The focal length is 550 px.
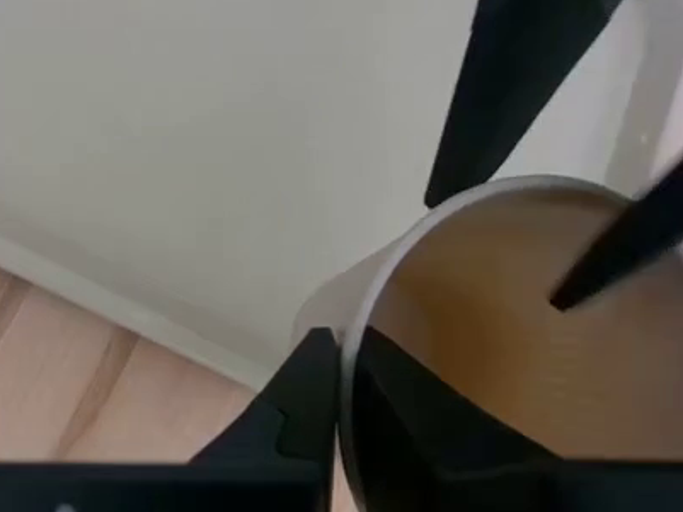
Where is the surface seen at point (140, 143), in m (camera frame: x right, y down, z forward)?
(-0.083, -0.046, 0.219)

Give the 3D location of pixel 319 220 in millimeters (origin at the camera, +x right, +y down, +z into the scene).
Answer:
(-11, -16, 251)

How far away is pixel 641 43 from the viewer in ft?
1.124

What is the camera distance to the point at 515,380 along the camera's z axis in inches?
5.94

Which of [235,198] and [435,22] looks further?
[435,22]

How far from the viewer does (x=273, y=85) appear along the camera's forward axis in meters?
0.246

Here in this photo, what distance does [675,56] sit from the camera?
33.8 cm

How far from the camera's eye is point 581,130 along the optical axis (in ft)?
1.058

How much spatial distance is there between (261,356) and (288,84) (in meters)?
0.123

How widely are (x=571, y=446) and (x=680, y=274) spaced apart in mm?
48

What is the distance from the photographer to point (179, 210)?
0.224m

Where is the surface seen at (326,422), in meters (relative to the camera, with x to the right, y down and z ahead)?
(-0.002, 0.020, 0.068)

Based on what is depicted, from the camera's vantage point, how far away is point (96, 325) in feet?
0.675

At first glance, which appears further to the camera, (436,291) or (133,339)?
(133,339)

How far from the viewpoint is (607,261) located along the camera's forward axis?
0.094 m

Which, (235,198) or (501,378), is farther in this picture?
(235,198)

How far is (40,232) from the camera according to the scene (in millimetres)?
199

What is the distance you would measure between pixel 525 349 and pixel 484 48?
0.274 ft

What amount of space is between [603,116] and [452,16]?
110 mm

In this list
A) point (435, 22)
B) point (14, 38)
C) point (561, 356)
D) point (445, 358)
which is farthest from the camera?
point (435, 22)

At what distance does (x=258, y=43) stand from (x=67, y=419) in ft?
0.582

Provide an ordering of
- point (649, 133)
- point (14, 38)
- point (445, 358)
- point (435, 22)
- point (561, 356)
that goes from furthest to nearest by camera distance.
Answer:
point (649, 133) → point (435, 22) → point (14, 38) → point (445, 358) → point (561, 356)

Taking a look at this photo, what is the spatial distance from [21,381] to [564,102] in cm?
30.4
